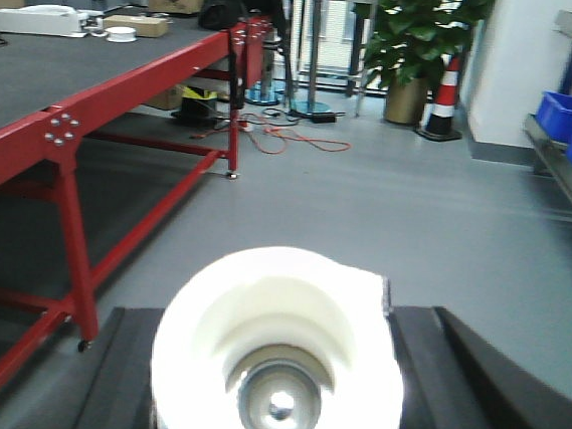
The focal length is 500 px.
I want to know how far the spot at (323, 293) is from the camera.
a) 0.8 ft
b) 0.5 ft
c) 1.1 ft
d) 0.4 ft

d)

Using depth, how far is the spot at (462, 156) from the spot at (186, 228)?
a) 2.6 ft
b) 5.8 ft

b)

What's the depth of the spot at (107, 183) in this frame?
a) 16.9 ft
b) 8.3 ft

b)

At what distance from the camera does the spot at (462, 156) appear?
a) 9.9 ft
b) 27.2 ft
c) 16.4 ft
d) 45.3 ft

a)

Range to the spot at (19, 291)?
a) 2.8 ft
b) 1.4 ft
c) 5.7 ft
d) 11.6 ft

c)

